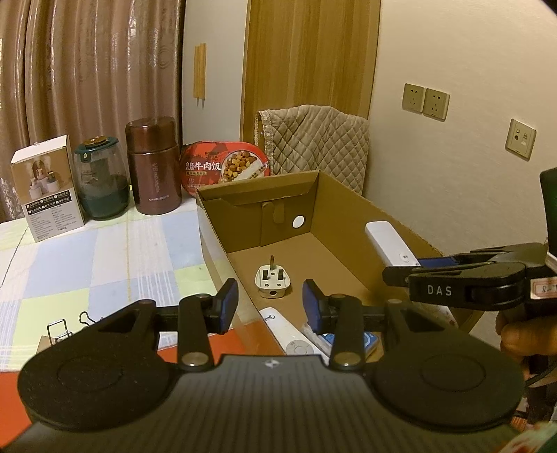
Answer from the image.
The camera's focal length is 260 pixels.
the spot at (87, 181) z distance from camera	16.5 in
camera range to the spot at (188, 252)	16.6 in
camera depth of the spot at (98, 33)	31.5 in
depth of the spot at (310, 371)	2.2 in
